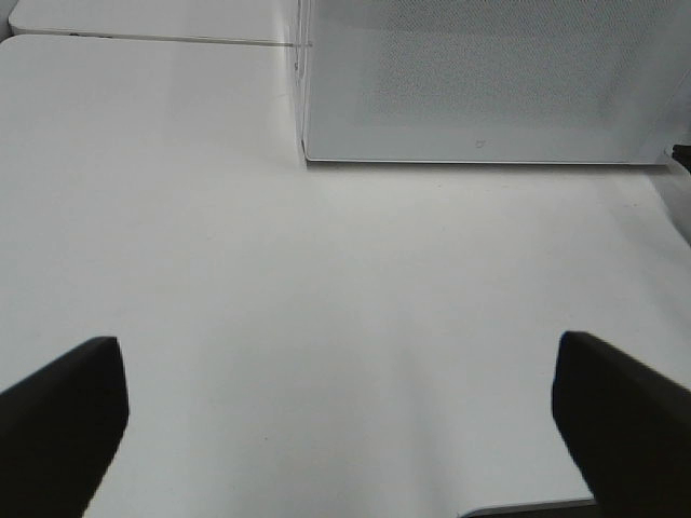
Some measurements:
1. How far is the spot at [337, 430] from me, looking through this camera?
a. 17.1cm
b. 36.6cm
b
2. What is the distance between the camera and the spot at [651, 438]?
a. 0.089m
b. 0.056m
a
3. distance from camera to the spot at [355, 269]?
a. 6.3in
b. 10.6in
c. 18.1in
c
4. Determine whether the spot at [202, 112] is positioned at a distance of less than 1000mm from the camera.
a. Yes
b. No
a
